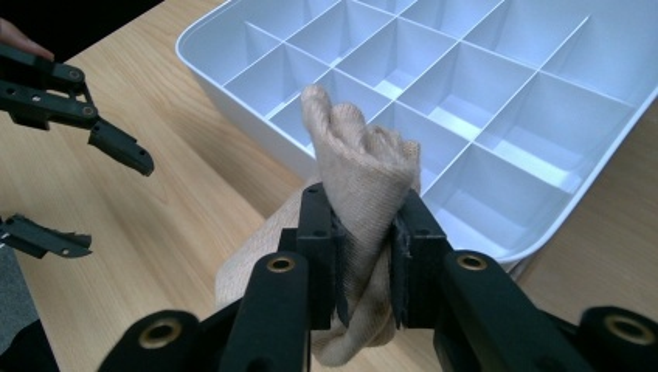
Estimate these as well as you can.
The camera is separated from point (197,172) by 308 millimetres.
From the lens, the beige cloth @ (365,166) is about 79 millimetres away.
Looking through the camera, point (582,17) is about 257 millimetres away.
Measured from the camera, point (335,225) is 87 millimetres away.
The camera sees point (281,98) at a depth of 329 millimetres.
